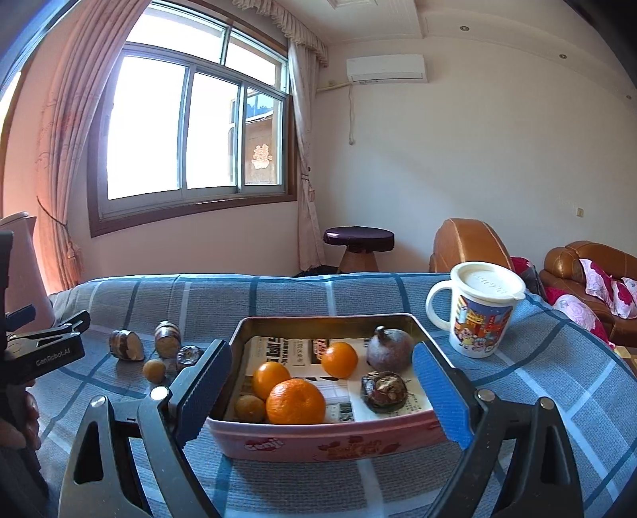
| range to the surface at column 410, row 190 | 213.3 cm |
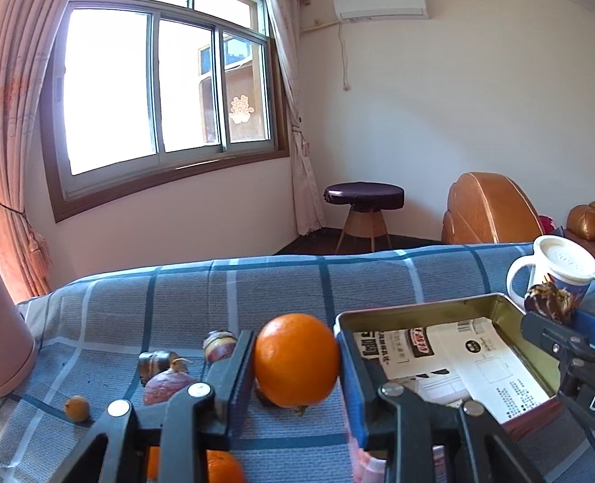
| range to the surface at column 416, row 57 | 177.7 cm |
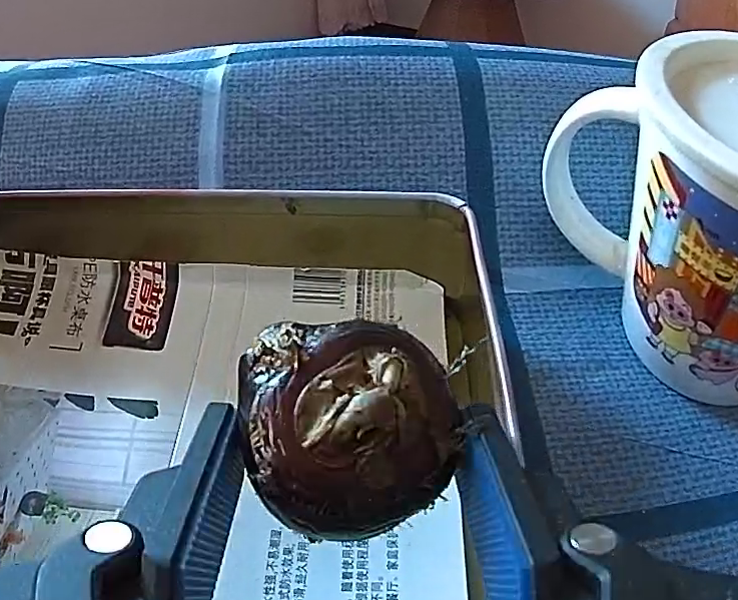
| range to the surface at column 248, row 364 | 11.7 cm |
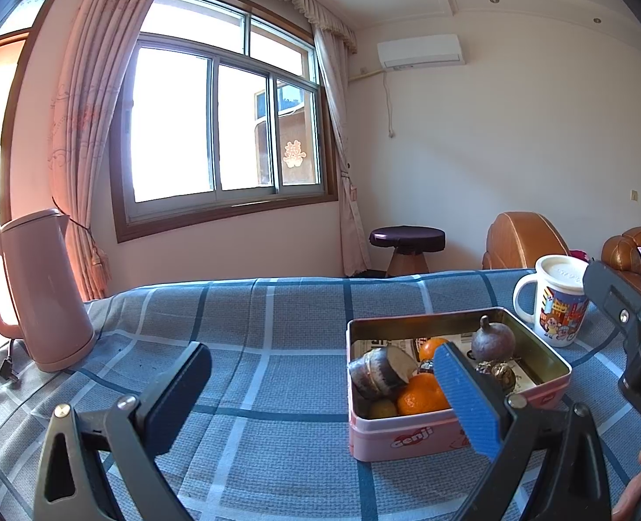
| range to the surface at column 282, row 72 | 167.0 cm |
